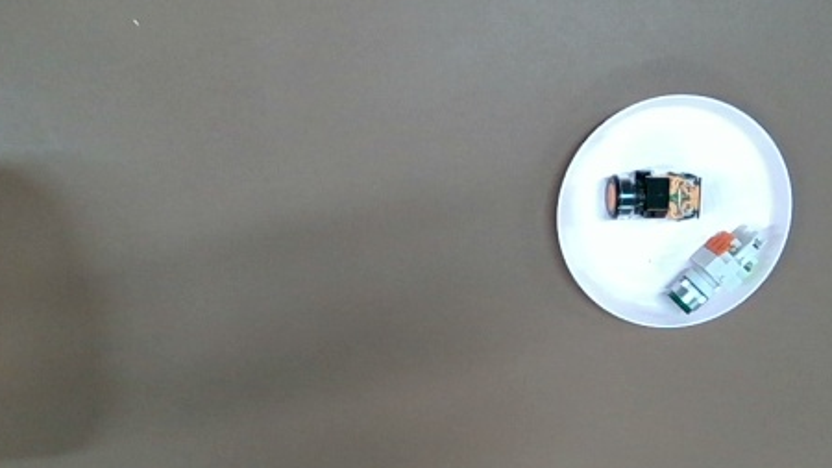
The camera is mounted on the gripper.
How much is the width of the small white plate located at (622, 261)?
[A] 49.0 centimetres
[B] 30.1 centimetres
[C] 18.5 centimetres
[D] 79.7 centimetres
[C] 18.5 centimetres
